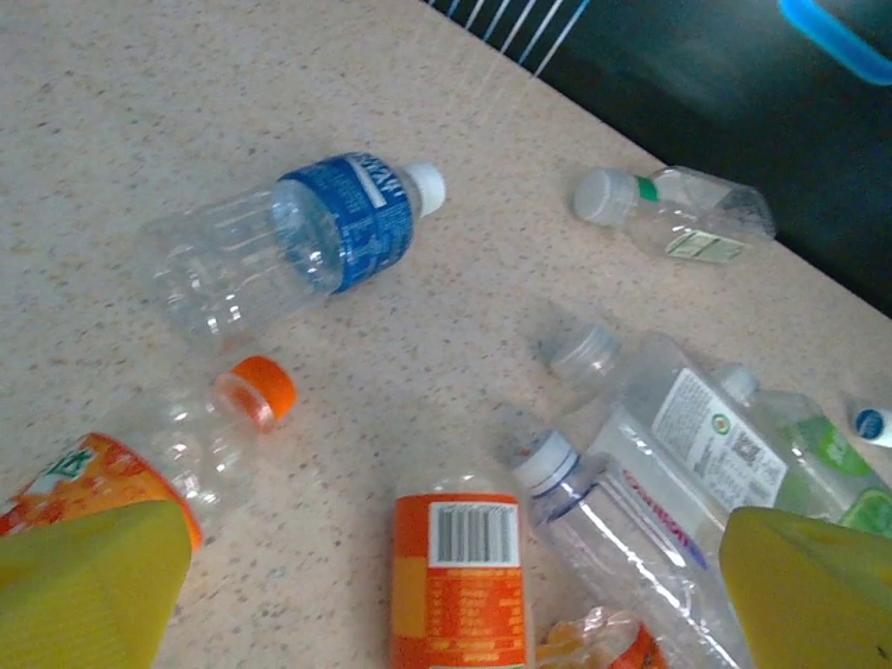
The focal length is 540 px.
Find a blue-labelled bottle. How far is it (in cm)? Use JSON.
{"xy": [237, 264], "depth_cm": 22.0}
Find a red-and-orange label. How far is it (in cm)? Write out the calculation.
Position in the image: (456, 616)
Edges: (393, 581), (521, 581)
Size in pixels = 521 - 393 = 128 px
True size ≈ 5.0 cm
Distance = focal length × true size / size in pixels = 540 × 5.0 / 128 = 21.1 cm
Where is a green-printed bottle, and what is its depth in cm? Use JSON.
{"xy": [831, 484], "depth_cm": 33.0}
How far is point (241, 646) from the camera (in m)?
0.21
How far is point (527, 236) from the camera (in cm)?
38.8
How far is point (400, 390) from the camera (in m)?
0.29
